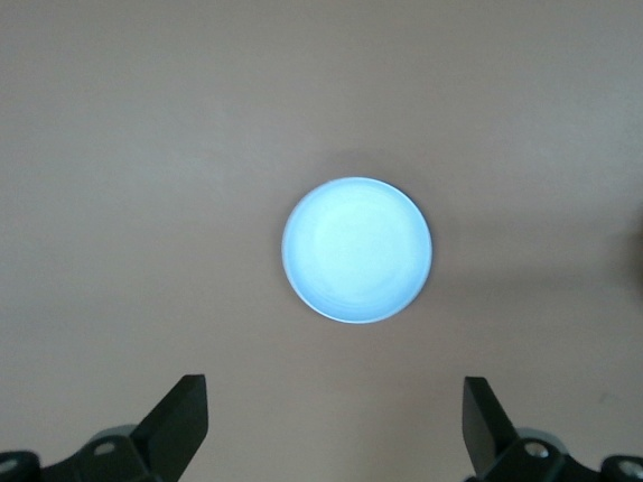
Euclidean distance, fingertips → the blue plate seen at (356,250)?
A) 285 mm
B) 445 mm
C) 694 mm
B
